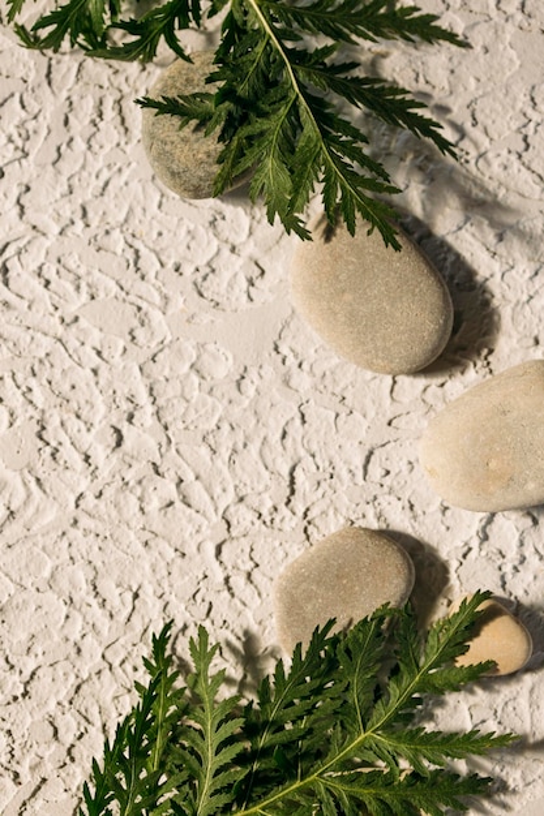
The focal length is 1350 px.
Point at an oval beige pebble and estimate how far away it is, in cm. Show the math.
Location: (372, 299)
Opposite edges: (299, 245), (442, 349)
Apparent span = √((442 − 299)² + (349 − 245)²) = 177 px
Actual span ≈ 6.2 cm
Distance from the camera = focal length × actual span ÷ apparent span = 1350 × 6.2 ÷ 177 = 47.3 cm
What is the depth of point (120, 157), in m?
0.480
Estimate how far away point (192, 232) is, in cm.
48.1
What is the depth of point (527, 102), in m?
0.474
